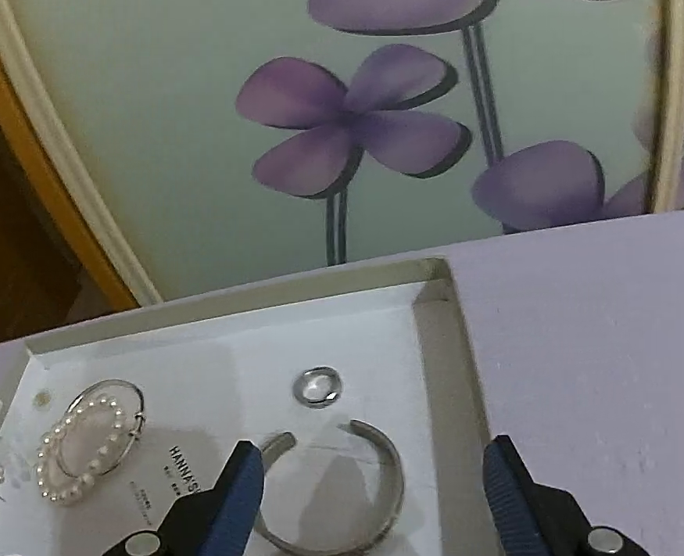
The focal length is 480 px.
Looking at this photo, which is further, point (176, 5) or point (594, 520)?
point (176, 5)

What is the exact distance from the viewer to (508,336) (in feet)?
0.738

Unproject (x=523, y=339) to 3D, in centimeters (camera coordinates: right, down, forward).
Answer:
(8.8, 2.9, 22.2)

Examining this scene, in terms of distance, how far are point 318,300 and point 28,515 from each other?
0.700 feet

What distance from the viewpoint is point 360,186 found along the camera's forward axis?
634mm

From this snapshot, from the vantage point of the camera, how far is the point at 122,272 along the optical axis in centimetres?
70.1

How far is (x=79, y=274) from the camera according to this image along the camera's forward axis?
6.418 feet

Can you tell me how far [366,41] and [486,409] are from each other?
18.39 inches

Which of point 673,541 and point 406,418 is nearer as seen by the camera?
point 673,541

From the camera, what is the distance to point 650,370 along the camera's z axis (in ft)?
0.614

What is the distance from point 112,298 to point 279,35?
1.575 ft

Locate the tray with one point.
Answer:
[478, 437]

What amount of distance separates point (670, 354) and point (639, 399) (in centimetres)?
3.3

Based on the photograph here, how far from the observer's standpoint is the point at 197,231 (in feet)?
2.236

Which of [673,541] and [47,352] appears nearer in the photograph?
[673,541]

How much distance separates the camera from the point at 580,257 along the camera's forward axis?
0.252m

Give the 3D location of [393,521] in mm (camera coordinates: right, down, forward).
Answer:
(19, 94, 169)

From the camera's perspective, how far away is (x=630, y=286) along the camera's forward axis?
22.7 centimetres
